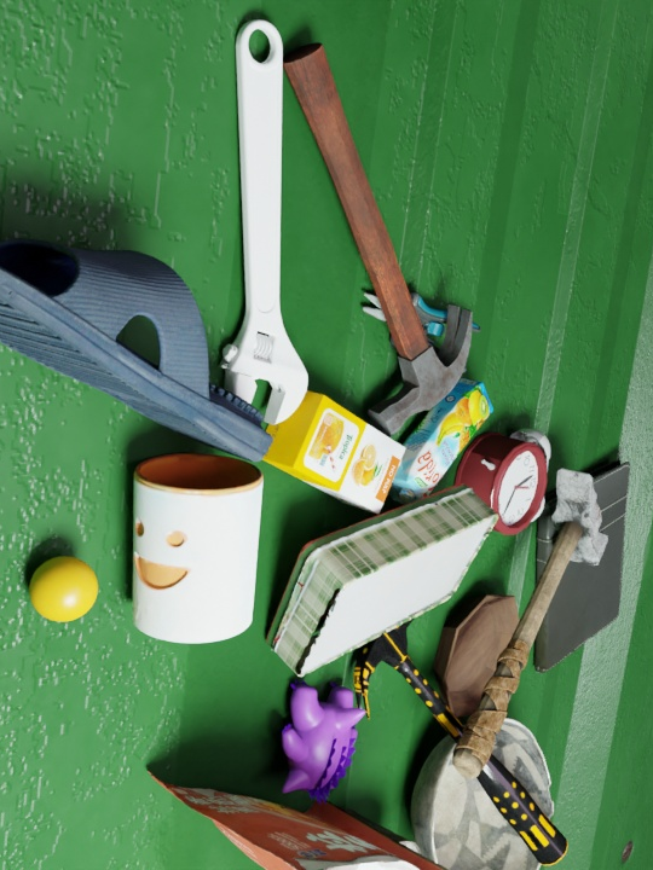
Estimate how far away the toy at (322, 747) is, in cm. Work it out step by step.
Edges: (313, 687), (314, 800)
Physical size ≈ 9.3 cm
Size in the image = √((314 − 313)² + (800 − 687)²) = 113 px
Focal length ≈ 1110 px
Depth = focal length × physical size ÷ size in the image = 1110 × 9.3 ÷ 113 = 91.4 cm
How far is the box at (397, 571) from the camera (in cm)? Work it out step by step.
Edges: (267, 636), (497, 517)
Physical size ≈ 21.3 cm
Size in the image = √((497 − 267)² + (636 − 517)²) = 259 px
Depth = focal length × physical size ÷ size in the image = 1110 × 21.3 ÷ 259 = 91.3 cm
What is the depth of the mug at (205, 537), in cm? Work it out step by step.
Edges: (197, 454), (197, 645)
Physical size ≈ 12.7 cm
Size in the image = 645 − 454 = 191 px
Depth = focal length × physical size ÷ size in the image = 1110 × 12.7 ÷ 191 = 73.8 cm
